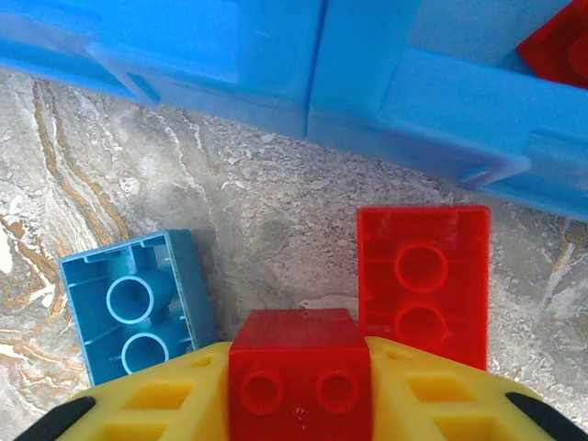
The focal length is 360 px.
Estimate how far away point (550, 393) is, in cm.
11.5
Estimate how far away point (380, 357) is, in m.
0.08
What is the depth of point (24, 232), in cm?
12.0
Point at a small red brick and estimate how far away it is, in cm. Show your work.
Location: (296, 342)
Edges: (229, 374), (370, 374)
Size in the image = 370 - 229 = 141 px
True size: about 3.1 cm
Distance from the camera = focal length * true size / size in the image = 360 * 3.1 / 141 = 7.9 cm
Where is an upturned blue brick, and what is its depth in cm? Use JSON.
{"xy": [138, 317], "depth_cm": 9.7}
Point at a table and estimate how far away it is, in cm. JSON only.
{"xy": [276, 212], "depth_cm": 11.8}
